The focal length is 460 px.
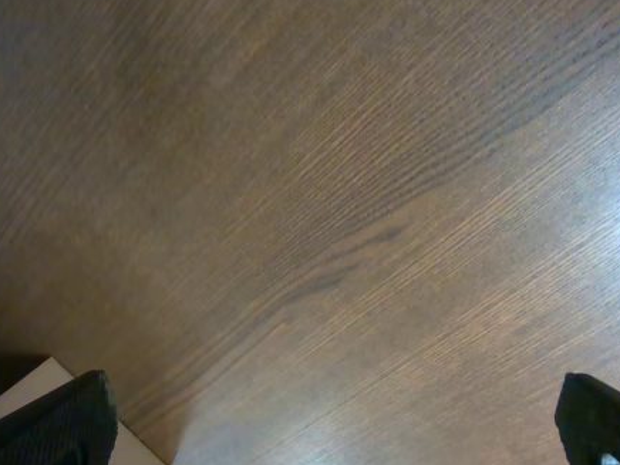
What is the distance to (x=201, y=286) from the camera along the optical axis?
0.32m

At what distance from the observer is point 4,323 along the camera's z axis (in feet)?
1.22

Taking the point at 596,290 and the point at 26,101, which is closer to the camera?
the point at 596,290

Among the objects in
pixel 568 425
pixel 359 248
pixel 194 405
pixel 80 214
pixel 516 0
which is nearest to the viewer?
pixel 568 425

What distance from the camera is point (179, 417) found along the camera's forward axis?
370 millimetres

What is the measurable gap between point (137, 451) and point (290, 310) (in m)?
0.18

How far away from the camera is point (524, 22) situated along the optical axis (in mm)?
227

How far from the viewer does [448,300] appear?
289 mm

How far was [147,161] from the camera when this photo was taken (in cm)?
29.9

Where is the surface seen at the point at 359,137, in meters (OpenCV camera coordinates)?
(0.029, -0.055, 0.266)

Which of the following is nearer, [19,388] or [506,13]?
[506,13]

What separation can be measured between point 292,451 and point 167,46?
11.77 inches

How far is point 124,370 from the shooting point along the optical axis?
365 mm

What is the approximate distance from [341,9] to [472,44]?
72mm

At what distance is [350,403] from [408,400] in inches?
1.64

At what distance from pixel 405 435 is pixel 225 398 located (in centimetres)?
13.7

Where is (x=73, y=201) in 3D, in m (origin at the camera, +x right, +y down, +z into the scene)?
(-0.159, -0.021, 0.321)

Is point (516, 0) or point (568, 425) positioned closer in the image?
point (568, 425)

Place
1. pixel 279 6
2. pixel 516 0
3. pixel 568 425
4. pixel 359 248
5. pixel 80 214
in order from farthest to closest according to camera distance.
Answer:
pixel 80 214 > pixel 359 248 > pixel 279 6 > pixel 516 0 > pixel 568 425

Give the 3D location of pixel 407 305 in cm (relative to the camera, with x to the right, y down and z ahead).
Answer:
(6.3, 4.7, 29.5)

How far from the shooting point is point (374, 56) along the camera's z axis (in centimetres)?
24.8

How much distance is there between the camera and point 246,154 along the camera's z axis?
283 millimetres
